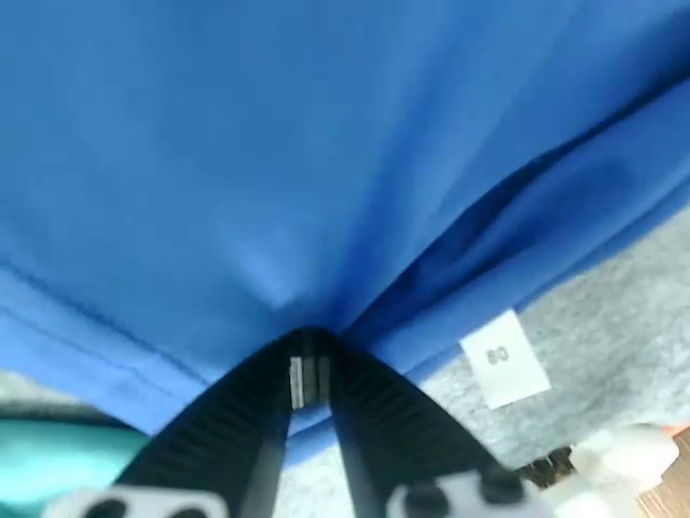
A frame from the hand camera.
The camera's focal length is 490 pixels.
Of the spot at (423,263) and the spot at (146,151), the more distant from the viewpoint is the spot at (423,263).
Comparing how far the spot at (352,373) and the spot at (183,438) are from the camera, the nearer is the spot at (183,438).
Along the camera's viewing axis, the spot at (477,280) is 5.1 inches out.
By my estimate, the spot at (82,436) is 4.6 inches from the camera.
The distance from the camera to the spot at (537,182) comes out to 4.8 inches.
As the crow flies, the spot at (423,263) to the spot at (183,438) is 2.9 inches.
